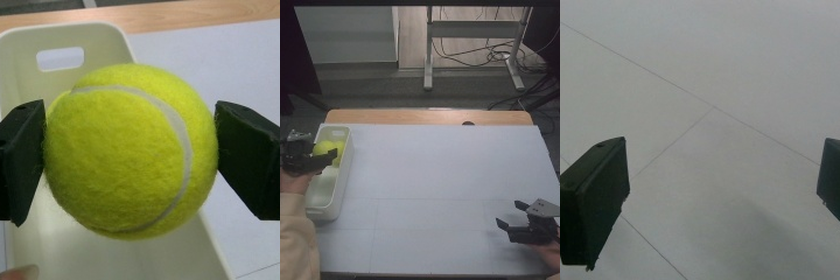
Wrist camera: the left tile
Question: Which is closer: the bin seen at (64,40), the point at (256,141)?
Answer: the point at (256,141)

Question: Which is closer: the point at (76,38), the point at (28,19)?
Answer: the point at (76,38)

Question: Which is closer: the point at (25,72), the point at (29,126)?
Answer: the point at (29,126)

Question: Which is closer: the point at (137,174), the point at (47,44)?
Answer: the point at (137,174)

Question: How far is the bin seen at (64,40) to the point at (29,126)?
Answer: 5.5 in

